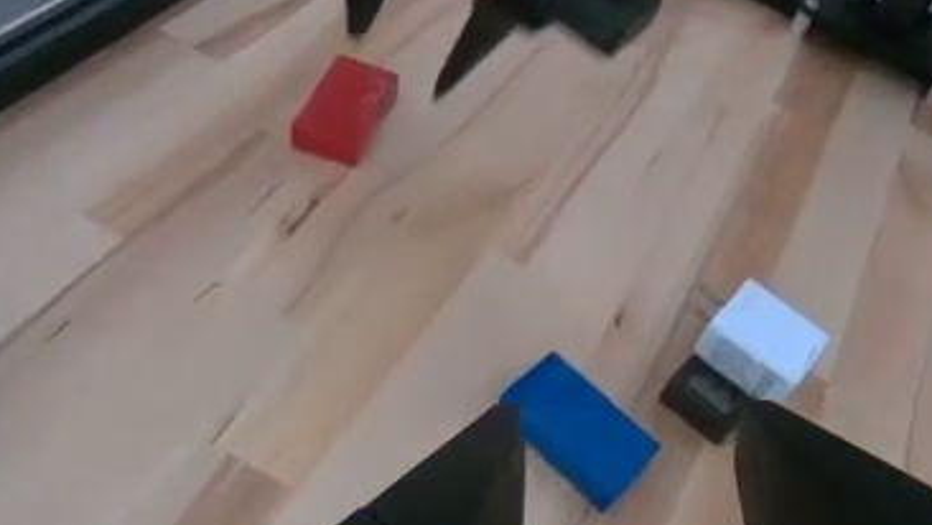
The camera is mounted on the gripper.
The red block near (x=352, y=98): move left or right to align with the gripper?
right

Picture the gripper moving 200 mm forward the way it points: would its fingertips end up short of the red block near (x=352, y=98)?
yes

